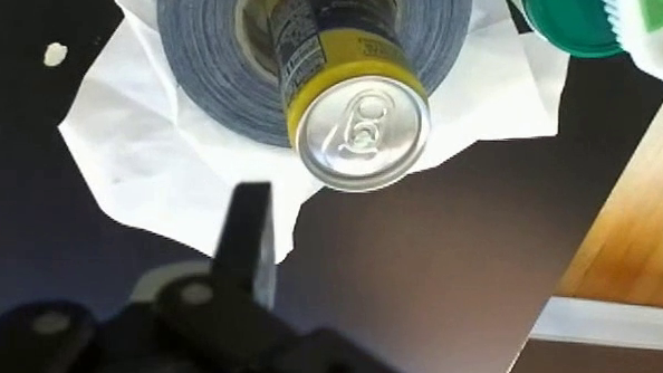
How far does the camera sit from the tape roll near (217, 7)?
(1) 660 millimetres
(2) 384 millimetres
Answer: 2
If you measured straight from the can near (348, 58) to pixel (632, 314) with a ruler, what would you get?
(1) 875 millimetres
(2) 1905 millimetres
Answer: 2
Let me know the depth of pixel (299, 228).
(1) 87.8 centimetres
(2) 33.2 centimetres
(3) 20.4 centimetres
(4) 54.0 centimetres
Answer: 4
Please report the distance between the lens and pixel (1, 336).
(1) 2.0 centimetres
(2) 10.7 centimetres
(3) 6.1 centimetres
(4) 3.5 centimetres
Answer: 2
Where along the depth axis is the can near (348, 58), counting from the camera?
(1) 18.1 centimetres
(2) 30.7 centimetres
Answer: 2
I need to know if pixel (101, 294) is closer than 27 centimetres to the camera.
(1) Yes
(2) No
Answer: 2
